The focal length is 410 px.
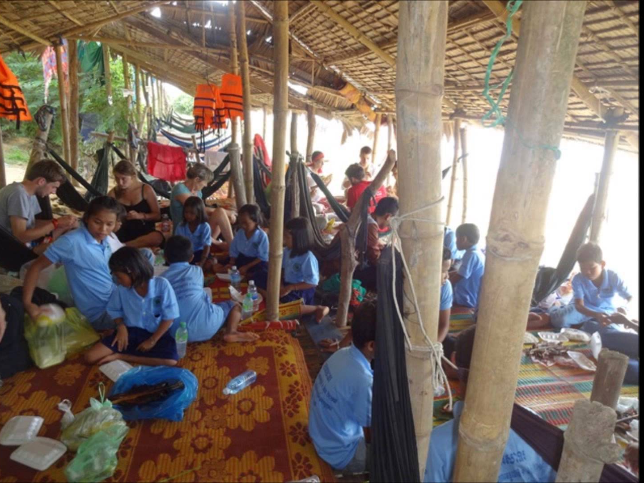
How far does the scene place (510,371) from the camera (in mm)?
981

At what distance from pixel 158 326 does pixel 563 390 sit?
2.59 meters

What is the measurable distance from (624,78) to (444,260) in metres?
1.67

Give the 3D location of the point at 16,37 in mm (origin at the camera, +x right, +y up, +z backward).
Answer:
(-3346, 2233, -4424)

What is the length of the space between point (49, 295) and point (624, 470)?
3.09 metres

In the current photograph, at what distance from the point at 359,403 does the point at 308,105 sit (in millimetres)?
7731

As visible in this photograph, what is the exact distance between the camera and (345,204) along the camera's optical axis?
6.77 metres

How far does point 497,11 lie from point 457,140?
366 cm

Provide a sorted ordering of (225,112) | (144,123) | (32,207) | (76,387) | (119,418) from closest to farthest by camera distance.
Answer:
(119,418) < (76,387) < (32,207) < (225,112) < (144,123)

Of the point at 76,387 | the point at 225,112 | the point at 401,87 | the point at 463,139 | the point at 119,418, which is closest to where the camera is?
the point at 401,87

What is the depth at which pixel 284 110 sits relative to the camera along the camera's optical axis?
2.74 metres

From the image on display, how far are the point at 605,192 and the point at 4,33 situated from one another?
19.5ft

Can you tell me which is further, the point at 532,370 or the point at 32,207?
the point at 32,207

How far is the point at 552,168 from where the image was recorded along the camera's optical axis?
857 mm

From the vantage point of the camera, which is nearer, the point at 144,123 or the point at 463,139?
the point at 463,139

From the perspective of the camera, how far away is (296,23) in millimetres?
5157

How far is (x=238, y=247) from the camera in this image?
4041 mm

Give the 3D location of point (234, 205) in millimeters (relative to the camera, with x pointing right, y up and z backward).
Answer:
(-1475, 604, -6815)

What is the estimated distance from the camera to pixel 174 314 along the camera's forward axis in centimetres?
256

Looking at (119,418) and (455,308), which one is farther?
(455,308)

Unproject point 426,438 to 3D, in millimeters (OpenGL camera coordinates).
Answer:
(318, -602, -1245)

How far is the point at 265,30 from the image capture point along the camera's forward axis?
624 cm

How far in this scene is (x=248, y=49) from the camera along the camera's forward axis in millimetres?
6537
